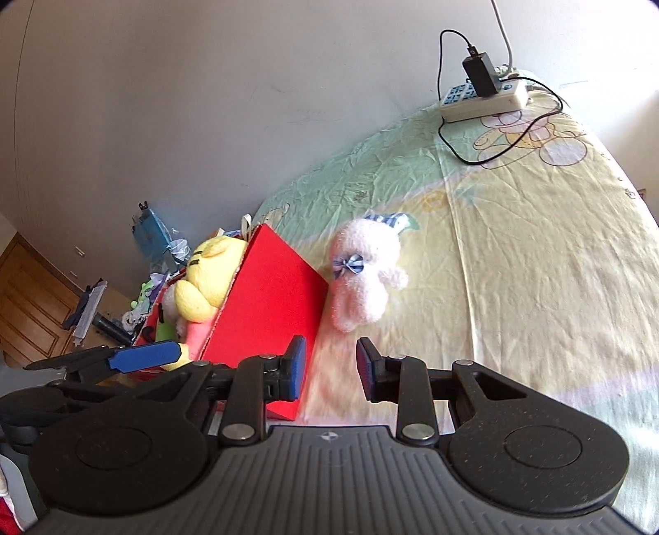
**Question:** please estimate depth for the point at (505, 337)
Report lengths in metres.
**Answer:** 0.218 meters

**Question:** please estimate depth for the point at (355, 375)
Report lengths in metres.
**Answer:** 0.296 meters

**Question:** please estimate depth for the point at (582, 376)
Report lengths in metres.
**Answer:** 0.154 meters

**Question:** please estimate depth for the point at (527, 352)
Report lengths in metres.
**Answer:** 0.197 meters

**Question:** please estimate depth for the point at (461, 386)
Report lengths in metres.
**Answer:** 0.075 meters

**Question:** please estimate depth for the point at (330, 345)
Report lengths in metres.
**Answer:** 0.345 meters

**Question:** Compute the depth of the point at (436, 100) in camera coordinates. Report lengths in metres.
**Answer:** 0.565 meters

